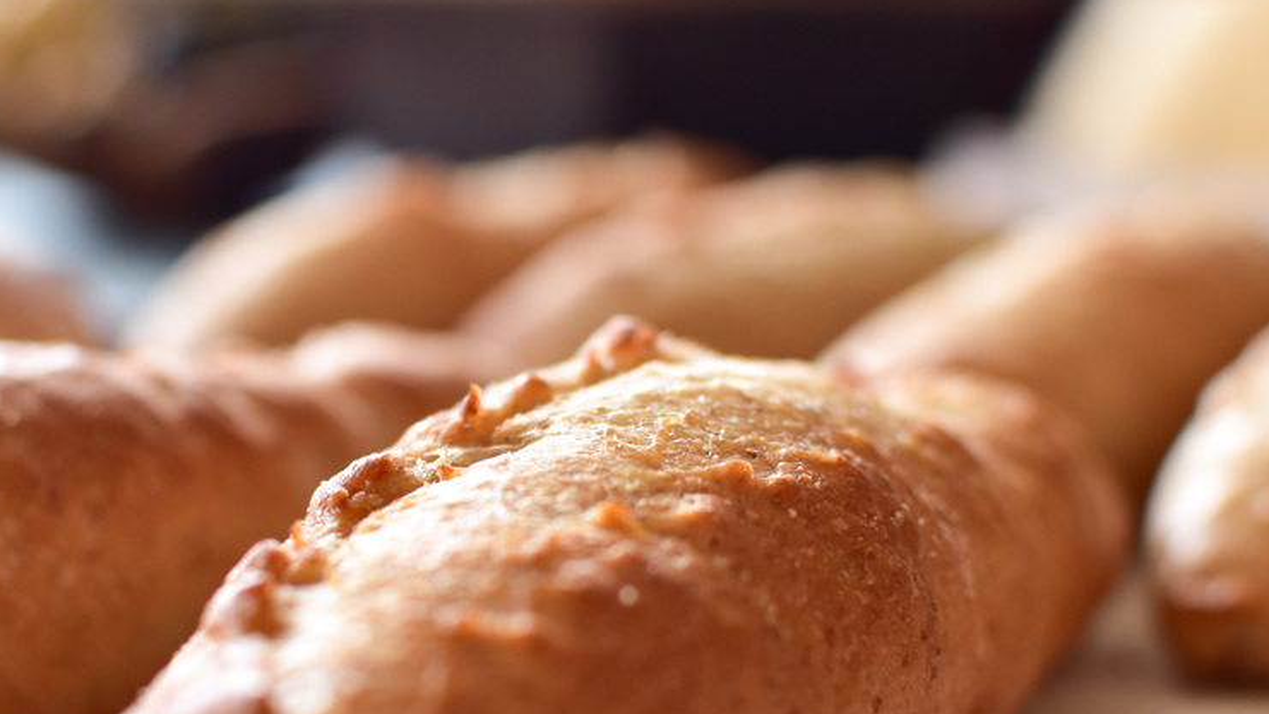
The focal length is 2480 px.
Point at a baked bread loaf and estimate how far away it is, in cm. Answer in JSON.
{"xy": [399, 238], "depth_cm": 48.7}
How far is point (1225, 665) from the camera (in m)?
0.38
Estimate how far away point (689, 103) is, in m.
0.56
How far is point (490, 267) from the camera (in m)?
0.50
